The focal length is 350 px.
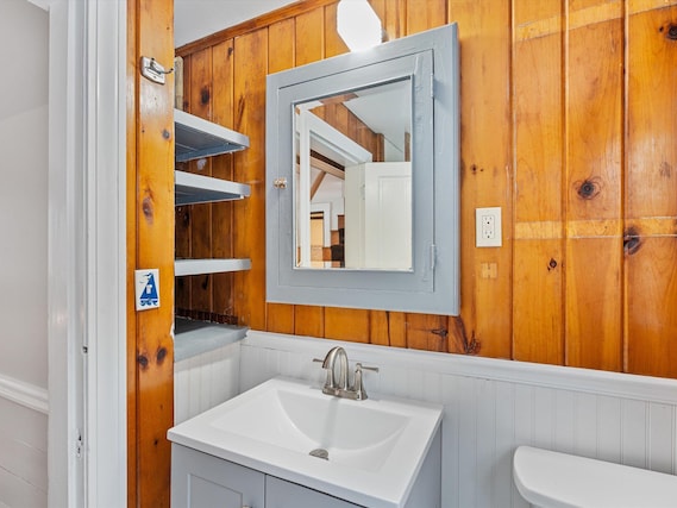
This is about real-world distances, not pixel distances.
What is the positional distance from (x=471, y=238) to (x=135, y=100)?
102 cm

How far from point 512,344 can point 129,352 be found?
105cm

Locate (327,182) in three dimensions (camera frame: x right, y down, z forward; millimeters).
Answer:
(-36, -248, 1225)

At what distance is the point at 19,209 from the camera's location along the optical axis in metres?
1.09

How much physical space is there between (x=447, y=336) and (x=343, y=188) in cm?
59

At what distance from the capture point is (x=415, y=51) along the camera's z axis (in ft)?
3.49

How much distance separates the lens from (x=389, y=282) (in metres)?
1.11

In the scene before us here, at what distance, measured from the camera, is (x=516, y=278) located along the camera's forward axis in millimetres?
985

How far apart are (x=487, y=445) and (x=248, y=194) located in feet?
3.82

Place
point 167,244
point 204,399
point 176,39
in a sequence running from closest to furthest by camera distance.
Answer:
1. point 167,244
2. point 204,399
3. point 176,39

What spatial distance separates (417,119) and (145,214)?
84 centimetres

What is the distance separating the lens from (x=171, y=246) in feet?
3.56

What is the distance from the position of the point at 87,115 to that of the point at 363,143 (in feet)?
2.47

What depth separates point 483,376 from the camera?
39.3 inches

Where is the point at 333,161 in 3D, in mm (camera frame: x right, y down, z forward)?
(-15, -320, 1217)

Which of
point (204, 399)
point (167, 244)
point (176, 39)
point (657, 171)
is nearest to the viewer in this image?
point (657, 171)

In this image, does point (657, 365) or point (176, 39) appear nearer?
point (657, 365)

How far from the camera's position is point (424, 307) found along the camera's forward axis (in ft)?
3.46

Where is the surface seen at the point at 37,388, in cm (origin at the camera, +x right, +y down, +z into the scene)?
(-87, 39, 104)

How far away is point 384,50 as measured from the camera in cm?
111

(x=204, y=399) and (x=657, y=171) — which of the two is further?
(x=204, y=399)

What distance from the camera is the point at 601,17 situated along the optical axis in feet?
2.91

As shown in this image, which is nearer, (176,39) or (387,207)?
(387,207)
